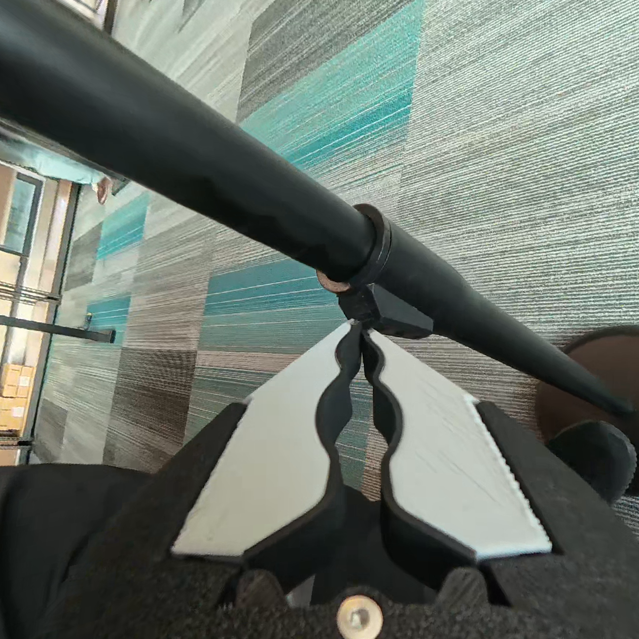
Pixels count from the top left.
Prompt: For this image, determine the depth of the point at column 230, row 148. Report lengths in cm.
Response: Depth: 11.0 cm.

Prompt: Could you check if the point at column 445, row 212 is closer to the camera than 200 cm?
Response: yes

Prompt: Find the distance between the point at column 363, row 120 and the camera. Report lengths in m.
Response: 1.148 m from the camera.

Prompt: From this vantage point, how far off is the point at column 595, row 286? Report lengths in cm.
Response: The camera is 60.1 cm from the point at column 595, row 286.

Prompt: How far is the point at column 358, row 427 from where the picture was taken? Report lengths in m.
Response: Roughly 0.897 m.

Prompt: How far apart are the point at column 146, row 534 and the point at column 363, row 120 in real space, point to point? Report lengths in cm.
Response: Just about 123.3 cm.

